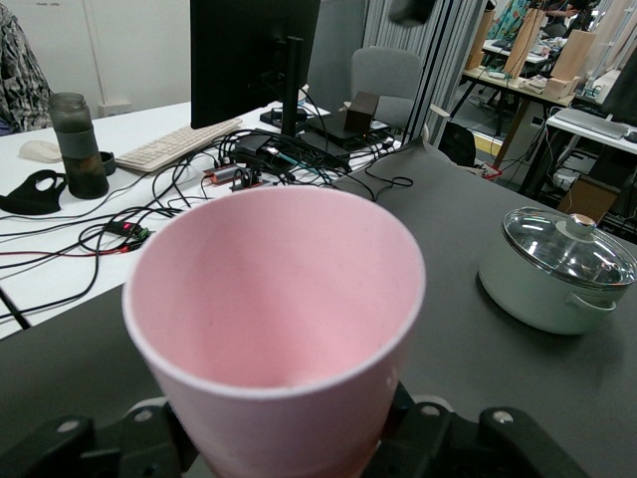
I want to know how far the spot at pixel (472, 245) is from the camera.
Around 913 mm.
Along the viewing direction, how far away is the spot at pixel (403, 180)?
It's about 1127 mm away.
How far does the camera sit from the spot at pixel (261, 209)?
The camera is 127 mm from the spot at pixel (261, 209).
How much depth separates the spot at pixel (5, 262) from the spot at pixel (584, 194)?
1729 mm, approximately.
Give me the direct distance from the spot at pixel (5, 262) to the spot at pixel (403, 180).
Roughly 942 mm in a straight line.
How far from the camera would you say the spot at pixel (13, 292) is?
628 mm or so.
depth from camera for the spot at pixel (440, 189)
I'd estimate 1117 mm.
